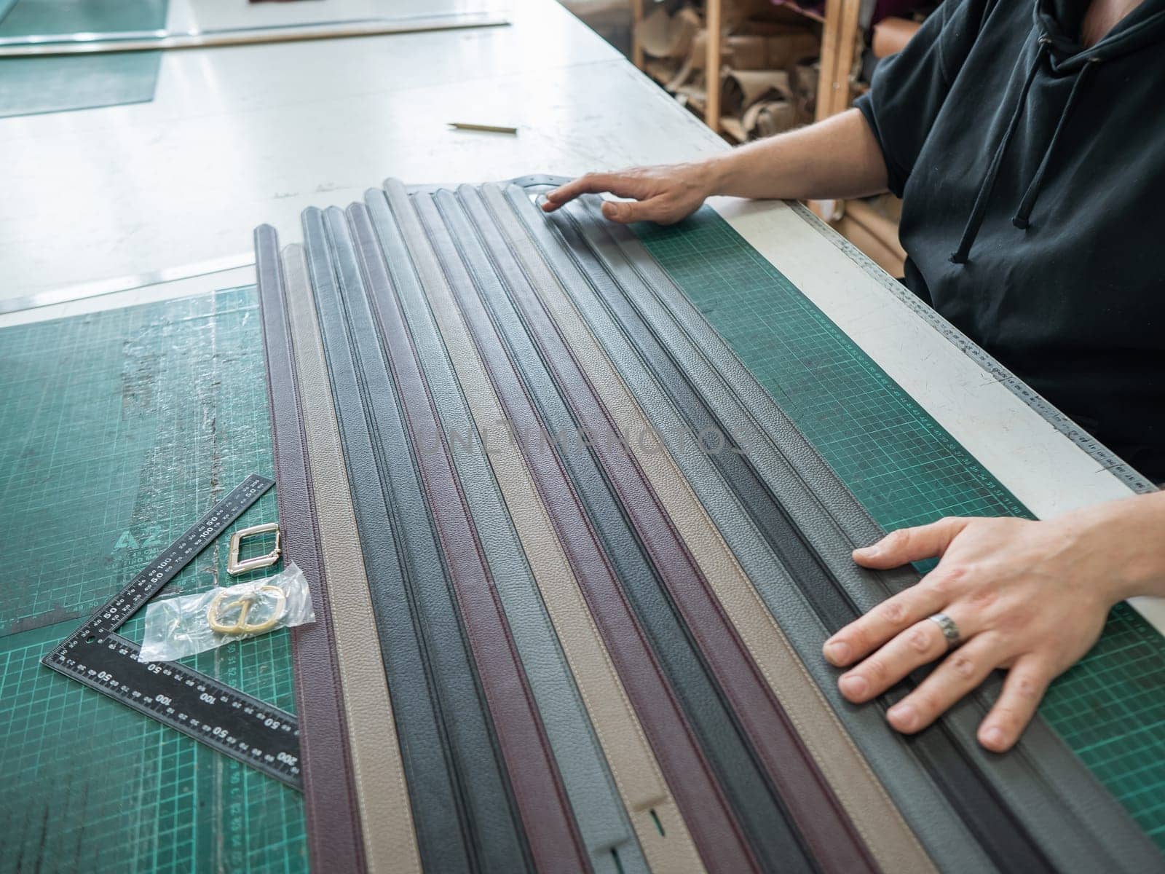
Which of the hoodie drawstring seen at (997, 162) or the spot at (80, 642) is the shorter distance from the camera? The spot at (80, 642) is closer to the camera.
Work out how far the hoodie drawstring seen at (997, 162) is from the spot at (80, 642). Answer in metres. Somewhere around 0.976 metres.
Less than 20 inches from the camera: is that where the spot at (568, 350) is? nope
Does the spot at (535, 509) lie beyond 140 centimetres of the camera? nope
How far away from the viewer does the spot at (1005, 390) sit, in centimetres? Somewhere near 102.4 centimetres.
